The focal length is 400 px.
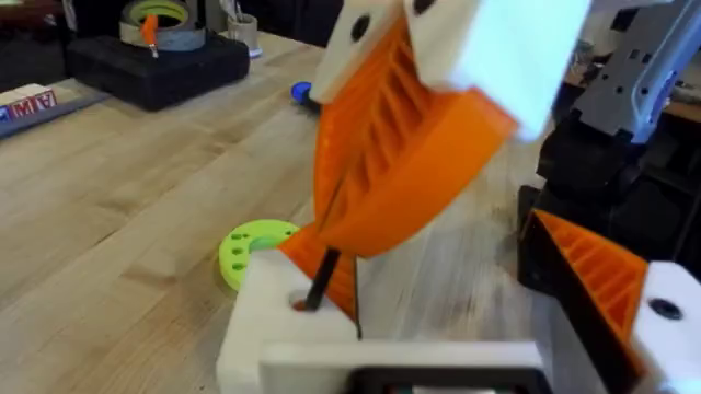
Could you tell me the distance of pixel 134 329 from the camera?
302mm

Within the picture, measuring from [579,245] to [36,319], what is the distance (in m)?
0.358

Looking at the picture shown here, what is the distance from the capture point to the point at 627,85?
36.5 centimetres

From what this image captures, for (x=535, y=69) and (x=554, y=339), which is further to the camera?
(x=554, y=339)

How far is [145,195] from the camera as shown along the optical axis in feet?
1.406

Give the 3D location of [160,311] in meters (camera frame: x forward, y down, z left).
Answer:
(0.318, 0.088, 0.149)

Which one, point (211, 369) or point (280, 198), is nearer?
point (211, 369)

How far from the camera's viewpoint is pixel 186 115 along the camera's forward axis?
58.5 centimetres

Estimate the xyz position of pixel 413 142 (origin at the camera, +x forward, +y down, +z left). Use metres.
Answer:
(0.092, -0.013, -0.015)

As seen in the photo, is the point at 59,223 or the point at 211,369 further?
the point at 59,223

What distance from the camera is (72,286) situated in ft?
1.064

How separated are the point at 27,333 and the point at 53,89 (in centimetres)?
44.0

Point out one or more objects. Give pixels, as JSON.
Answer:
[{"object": "green ring", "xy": [236, 257]}, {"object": "screw", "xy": [320, 284]}]

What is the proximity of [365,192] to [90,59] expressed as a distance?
2.052ft

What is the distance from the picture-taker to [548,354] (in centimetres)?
34.4

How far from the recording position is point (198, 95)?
25.43 inches

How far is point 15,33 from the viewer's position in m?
2.819

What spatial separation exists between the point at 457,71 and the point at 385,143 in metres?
0.027
